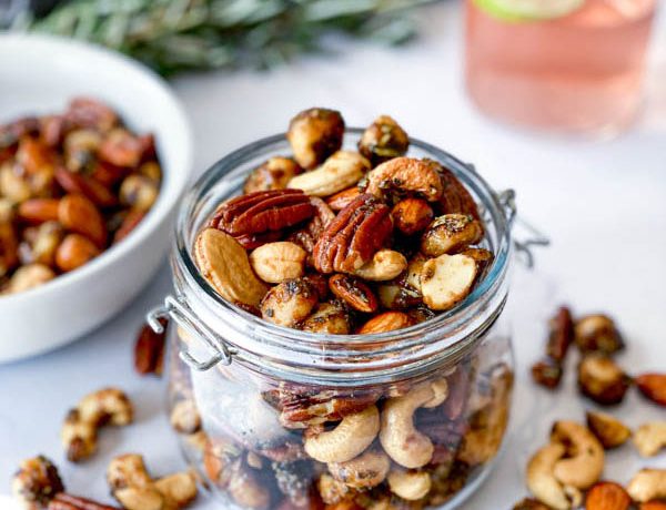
Give the true size of the roasted nut at pixel (x=316, y=405) along its longest axis. [mm]
Approximately 31 millimeters.
How far into the scene is the scattered nut on counter at pixel (x=93, y=420), counting from the camera? [mm]
Approximately 469 millimeters.
In three-dimensional space, how far apart are the scattered nut on counter at pixel (x=93, y=420) and the pecan half at pixel (x=262, y=212)? [mm]
Straight line: 110 millimeters.
